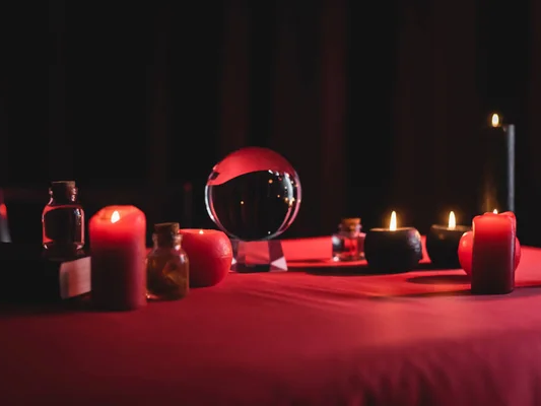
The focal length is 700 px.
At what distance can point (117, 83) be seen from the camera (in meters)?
3.15

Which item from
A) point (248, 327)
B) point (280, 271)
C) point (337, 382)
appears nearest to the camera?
point (337, 382)

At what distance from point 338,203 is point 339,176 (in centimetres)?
12

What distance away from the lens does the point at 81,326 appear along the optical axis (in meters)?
0.72

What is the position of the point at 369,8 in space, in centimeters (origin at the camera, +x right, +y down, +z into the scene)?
(41, -81, 291)

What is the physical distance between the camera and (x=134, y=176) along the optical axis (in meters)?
3.26

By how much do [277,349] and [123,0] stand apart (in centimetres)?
279

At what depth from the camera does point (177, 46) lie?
3235 millimetres

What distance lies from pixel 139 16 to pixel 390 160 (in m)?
1.32

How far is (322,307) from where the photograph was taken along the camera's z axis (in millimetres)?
821

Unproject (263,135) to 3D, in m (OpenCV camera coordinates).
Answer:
(-0.03, -0.32, 3.36)

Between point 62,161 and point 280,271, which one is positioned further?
point 62,161

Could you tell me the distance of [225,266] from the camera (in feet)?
3.16

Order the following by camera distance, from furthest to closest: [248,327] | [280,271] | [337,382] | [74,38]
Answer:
[74,38] > [280,271] > [248,327] > [337,382]

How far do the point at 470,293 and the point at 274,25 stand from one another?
257 centimetres

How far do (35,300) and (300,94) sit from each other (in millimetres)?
2486

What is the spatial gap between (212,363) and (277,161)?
56 cm

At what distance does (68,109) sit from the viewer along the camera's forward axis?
309 cm

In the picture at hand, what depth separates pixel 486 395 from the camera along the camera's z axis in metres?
0.67

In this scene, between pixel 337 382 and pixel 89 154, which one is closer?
pixel 337 382

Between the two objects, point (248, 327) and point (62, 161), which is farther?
point (62, 161)

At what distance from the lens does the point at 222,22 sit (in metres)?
3.29

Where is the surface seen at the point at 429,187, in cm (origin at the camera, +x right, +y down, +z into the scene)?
(59, -6, 261)
